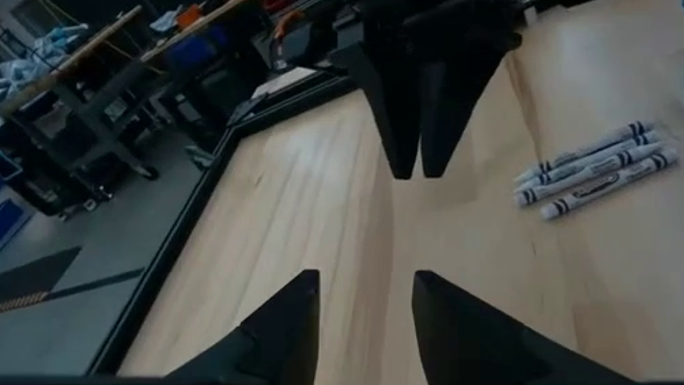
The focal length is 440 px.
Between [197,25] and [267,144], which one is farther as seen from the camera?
[197,25]

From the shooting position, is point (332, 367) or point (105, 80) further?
point (105, 80)

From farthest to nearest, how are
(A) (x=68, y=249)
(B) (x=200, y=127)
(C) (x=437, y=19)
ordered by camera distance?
(A) (x=68, y=249) → (B) (x=200, y=127) → (C) (x=437, y=19)

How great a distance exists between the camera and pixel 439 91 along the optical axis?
0.706 feet

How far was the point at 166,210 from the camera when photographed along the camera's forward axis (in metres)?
2.89

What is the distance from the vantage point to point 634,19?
1.298 feet

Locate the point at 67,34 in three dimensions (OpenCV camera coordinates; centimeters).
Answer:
(-218.6, -125.3, 348.4)

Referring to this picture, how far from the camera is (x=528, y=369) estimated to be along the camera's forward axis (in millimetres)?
60

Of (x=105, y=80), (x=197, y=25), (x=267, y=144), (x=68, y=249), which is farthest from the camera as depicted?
(x=105, y=80)

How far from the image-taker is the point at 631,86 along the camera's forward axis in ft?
1.11

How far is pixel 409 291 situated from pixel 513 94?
21.8 cm

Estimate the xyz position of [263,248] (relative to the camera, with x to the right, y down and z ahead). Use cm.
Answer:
(-7.7, 5.5, 42.6)

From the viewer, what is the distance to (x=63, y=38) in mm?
3445

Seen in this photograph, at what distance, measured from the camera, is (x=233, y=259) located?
43.9cm

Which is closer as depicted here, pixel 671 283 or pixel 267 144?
pixel 671 283

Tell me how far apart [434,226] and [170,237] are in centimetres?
32.6

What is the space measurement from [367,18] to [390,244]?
169mm

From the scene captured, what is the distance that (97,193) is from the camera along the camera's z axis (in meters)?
3.62

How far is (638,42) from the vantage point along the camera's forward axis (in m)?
0.37

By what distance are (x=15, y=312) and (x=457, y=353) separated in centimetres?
373.4

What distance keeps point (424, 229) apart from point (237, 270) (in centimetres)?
19.2

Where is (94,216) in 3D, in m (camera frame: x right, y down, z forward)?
(-2.041, 0.202, 3.551)

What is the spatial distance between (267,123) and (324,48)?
0.39 m
